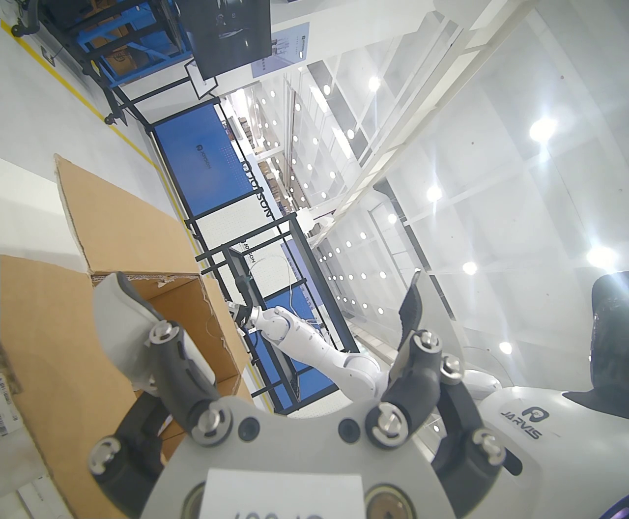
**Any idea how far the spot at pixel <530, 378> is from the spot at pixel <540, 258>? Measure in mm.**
2499mm

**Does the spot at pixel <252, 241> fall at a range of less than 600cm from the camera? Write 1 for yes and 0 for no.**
1

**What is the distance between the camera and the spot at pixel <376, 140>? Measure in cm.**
486.0cm

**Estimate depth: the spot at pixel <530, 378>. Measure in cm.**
429.9cm

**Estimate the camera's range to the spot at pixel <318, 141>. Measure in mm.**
5752mm

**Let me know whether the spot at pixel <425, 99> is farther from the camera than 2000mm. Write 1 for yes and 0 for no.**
1

